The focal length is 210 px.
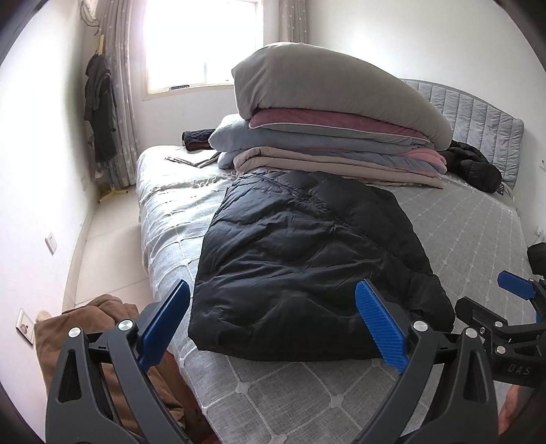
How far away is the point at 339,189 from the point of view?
0.32 m

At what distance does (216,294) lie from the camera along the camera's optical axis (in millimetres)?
196

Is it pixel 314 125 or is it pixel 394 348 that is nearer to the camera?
pixel 394 348

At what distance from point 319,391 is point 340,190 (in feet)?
0.92

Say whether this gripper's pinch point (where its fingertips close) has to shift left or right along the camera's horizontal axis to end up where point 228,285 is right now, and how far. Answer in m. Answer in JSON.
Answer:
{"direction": "left", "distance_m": 0.044}

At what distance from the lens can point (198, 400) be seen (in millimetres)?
169

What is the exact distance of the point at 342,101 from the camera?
55.6 centimetres

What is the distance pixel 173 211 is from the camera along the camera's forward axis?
47.3 cm

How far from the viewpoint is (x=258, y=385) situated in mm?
175

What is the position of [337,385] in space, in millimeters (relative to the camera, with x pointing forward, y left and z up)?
(173, -70, -173)

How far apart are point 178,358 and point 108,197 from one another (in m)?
1.95

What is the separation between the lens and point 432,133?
2.127ft

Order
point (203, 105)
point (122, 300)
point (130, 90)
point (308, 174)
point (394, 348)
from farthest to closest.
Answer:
point (203, 105) > point (130, 90) > point (122, 300) > point (308, 174) > point (394, 348)

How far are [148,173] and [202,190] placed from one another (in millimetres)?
321

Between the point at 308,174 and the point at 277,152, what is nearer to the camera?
the point at 308,174

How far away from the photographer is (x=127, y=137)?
1.39m

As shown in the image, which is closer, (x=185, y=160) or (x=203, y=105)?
(x=185, y=160)

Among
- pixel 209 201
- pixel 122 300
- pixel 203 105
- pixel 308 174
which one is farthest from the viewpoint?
pixel 203 105

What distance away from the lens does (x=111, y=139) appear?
1276 mm

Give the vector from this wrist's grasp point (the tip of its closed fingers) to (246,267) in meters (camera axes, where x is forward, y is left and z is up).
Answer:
(0.084, 0.026, -0.008)

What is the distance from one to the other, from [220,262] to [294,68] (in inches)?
21.23

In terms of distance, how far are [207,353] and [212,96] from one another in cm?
207.3

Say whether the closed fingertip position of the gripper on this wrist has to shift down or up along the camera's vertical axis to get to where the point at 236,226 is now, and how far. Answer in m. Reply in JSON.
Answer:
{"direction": "up", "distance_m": 0.034}

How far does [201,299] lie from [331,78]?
0.64m

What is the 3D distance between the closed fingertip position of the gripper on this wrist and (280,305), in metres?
0.06

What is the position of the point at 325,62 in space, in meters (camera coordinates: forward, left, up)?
(0.465, -0.154, 0.472)

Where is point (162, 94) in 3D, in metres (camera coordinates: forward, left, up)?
(1.407, 0.967, 1.154)
